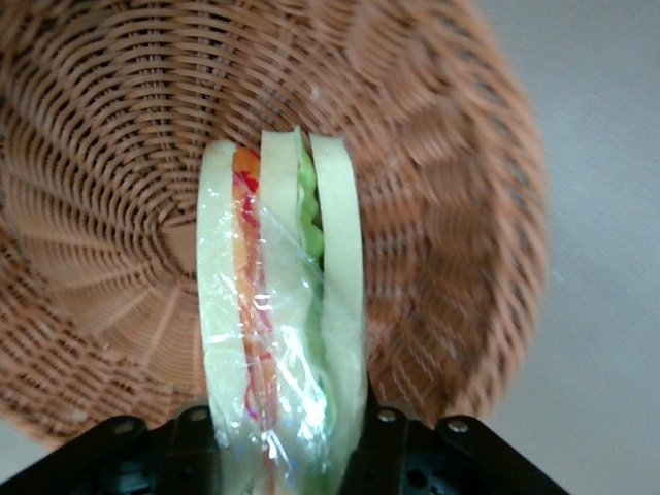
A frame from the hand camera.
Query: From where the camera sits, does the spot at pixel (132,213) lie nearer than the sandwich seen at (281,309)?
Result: no
